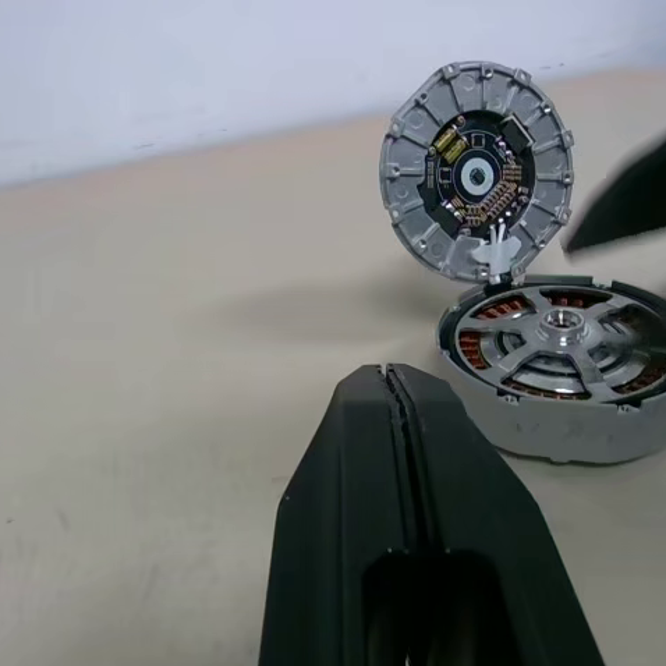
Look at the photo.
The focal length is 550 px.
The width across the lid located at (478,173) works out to 8.8 centimeters.
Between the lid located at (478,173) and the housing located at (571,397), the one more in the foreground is the housing.
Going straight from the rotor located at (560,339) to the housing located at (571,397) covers 3.5 centimeters.
